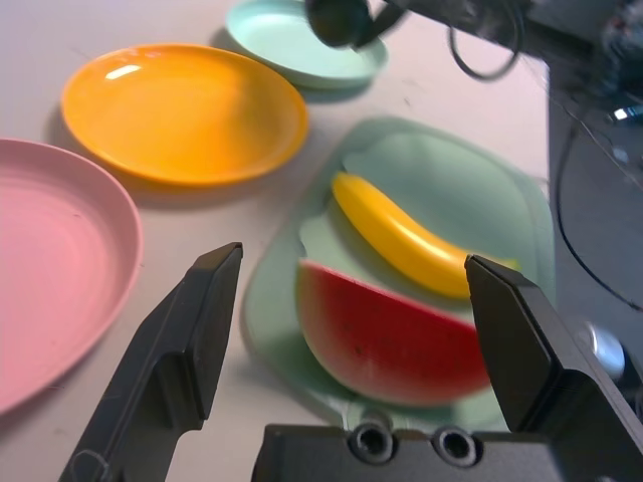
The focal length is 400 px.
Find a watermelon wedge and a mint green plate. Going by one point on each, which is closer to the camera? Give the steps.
Watermelon wedge: at (392, 348), depth ~ 20.3 cm
Mint green plate: at (460, 191), depth ~ 38.4 cm
Comparison: 20.3 < 38.4
Answer: watermelon wedge
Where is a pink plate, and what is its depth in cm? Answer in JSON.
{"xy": [70, 223], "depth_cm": 26.6}
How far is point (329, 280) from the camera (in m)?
0.19
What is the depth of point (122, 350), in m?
0.23
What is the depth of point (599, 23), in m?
2.68
